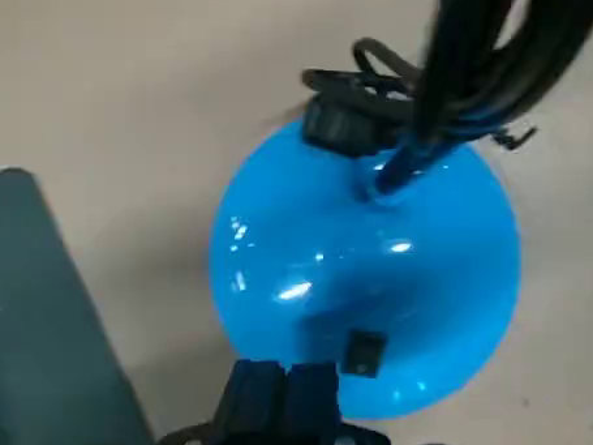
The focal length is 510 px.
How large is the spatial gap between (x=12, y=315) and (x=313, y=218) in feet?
0.459

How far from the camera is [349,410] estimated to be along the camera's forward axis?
21.7 centimetres

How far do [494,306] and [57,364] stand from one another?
7.68 inches

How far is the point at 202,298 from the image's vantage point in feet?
0.751

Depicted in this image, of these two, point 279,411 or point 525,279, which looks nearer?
point 279,411

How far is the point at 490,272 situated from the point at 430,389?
0.058 m

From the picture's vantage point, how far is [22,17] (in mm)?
236

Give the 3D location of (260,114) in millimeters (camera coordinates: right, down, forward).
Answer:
(-17, -50, 234)

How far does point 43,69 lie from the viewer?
0.235m

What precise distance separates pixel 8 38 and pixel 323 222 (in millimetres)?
167

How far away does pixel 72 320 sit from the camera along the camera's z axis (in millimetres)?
226

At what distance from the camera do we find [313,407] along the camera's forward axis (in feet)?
0.378

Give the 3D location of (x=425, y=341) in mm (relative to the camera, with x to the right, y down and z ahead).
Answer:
(57, 52, 219)

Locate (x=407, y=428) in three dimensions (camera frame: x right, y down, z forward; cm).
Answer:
(5.1, 9.4, 22.6)

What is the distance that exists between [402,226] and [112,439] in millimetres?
159

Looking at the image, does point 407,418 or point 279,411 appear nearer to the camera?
point 279,411

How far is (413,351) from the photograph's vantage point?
219 mm

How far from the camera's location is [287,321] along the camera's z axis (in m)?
0.221

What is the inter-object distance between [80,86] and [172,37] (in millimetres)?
48

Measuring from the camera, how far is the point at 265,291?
0.222 metres

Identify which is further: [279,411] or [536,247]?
[536,247]
